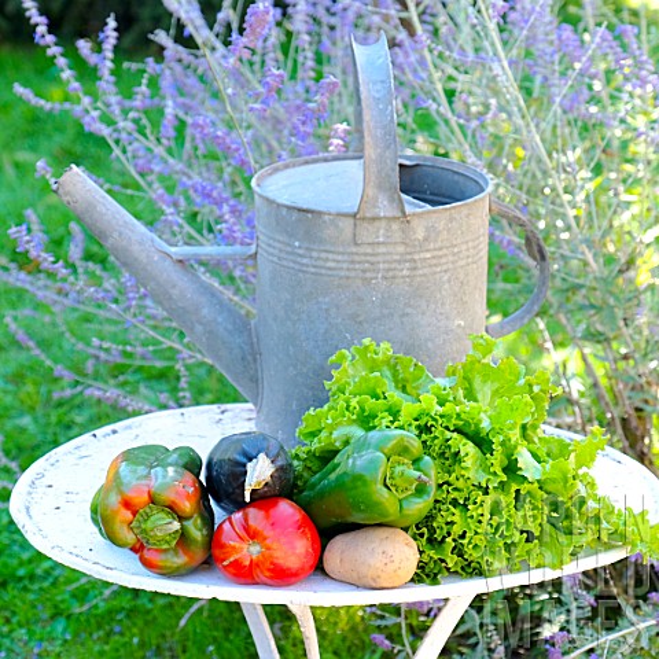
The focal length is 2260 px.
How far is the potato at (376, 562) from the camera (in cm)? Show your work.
Opposite edges: (322, 557), (419, 557)
True size ≈ 7.2 cm
Size in the image = 419 - 322 = 97 px
Distance = focal length * true size / size in the image = 2260 * 7.2 / 97 = 167.8 cm
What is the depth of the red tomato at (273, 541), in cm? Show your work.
Opposite edges: (211, 541), (321, 541)
True size ≈ 8.1 cm
Size in the image = 321 - 211 = 110 px
Distance = focal length * true size / size in the image = 2260 * 8.1 / 110 = 166.4 cm
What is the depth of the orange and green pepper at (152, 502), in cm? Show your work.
Opposite edges: (157, 444), (157, 574)
True size ≈ 9.8 cm
Size in the image = 574 - 444 = 130 px
Distance = focal length * true size / size in the image = 2260 * 9.8 / 130 = 170.4 cm
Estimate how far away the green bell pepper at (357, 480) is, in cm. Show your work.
Opposite edges: (295, 496), (434, 496)
True size ≈ 10.4 cm
Size in the image = 434 - 295 = 139 px
Distance = focal length * true size / size in the image = 2260 * 10.4 / 139 = 169.1 cm
